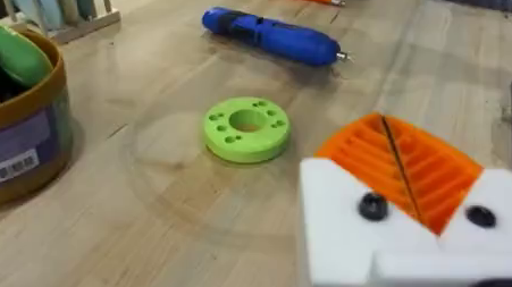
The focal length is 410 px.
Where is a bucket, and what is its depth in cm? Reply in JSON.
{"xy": [2, 140], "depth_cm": 29.9}
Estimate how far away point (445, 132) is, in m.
0.464
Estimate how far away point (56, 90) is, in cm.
32.8
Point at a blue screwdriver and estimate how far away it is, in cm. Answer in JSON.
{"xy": [269, 36], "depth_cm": 55.1}
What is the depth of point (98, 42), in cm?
56.6
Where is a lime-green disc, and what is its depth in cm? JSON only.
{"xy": [246, 128], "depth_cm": 43.3}
